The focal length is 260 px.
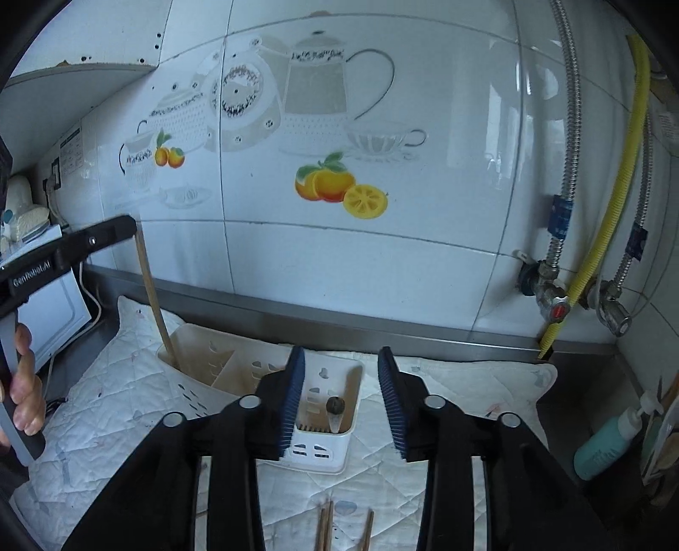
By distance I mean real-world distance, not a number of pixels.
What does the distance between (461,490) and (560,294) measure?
244mm

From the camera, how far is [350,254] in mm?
294

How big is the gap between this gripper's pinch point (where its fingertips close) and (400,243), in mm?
181

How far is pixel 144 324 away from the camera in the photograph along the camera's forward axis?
393 mm

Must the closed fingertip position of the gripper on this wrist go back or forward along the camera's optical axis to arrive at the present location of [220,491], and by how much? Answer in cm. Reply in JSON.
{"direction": "back", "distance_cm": 8.7}

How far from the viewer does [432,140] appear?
0.21 meters

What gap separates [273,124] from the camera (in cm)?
23.4

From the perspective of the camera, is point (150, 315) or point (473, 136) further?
point (150, 315)

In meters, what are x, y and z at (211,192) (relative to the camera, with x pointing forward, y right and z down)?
(0.287, -0.161, -0.122)

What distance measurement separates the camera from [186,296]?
355 millimetres

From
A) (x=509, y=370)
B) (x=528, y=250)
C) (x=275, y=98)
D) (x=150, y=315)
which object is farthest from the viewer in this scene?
(x=150, y=315)

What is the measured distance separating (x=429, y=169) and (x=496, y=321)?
0.21m

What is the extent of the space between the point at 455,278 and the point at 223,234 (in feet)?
0.96

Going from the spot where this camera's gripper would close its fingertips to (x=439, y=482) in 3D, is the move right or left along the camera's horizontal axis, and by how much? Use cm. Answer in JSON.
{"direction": "right", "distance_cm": 2.3}

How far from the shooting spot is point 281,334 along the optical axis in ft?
1.12

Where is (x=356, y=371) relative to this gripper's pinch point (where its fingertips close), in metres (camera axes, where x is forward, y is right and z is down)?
(0.091, 0.014, 0.036)

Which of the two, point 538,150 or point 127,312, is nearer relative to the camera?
point 538,150

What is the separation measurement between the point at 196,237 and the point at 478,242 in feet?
1.19

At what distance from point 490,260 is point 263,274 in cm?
27.9

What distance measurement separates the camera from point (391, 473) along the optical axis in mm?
245

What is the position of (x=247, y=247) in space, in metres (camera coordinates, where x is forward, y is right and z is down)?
(0.317, -0.116, -0.052)

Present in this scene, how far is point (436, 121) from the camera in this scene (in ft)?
0.66

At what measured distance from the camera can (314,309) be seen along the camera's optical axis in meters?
0.34

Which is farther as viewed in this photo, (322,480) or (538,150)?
(322,480)

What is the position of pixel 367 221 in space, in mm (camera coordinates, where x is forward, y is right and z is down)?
(270, 31, -71)

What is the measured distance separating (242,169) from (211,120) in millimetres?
81

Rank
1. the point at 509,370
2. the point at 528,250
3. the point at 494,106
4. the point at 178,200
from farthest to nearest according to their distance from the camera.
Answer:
1. the point at 178,200
2. the point at 509,370
3. the point at 528,250
4. the point at 494,106
